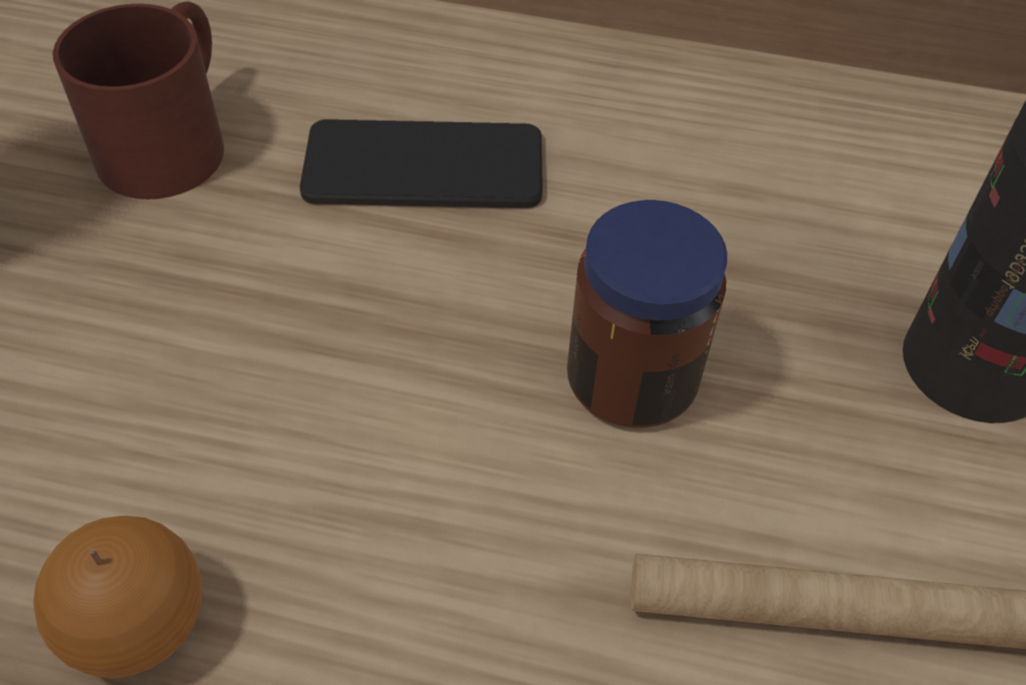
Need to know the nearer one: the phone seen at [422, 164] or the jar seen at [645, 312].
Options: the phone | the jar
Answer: the jar
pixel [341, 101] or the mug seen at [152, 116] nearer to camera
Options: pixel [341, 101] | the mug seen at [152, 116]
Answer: the mug seen at [152, 116]
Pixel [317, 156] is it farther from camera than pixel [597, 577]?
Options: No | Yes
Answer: Yes
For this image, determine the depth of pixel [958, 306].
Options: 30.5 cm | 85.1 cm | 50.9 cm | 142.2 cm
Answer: 50.9 cm
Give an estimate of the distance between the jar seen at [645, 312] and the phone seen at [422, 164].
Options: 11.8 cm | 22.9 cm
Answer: 22.9 cm
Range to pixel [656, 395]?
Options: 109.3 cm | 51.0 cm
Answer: 51.0 cm
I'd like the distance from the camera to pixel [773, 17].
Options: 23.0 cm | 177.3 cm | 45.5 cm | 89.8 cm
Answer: 177.3 cm
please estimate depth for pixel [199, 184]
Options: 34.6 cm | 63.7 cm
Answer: 63.7 cm
